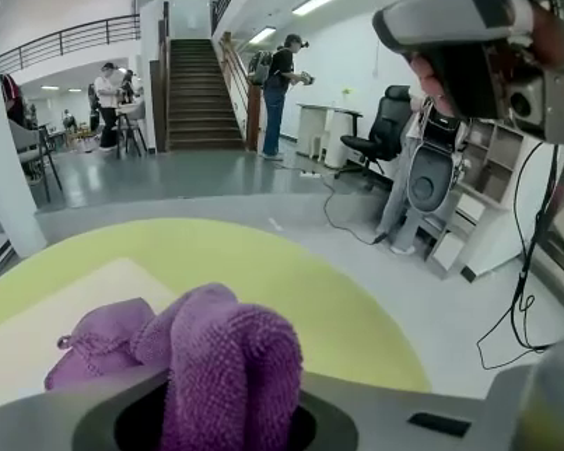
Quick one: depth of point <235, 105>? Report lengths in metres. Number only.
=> 3.72
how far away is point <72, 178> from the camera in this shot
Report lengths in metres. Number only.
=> 1.61
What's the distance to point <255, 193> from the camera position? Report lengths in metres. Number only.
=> 1.71
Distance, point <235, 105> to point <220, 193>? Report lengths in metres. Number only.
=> 2.93
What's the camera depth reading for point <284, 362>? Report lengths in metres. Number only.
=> 0.07
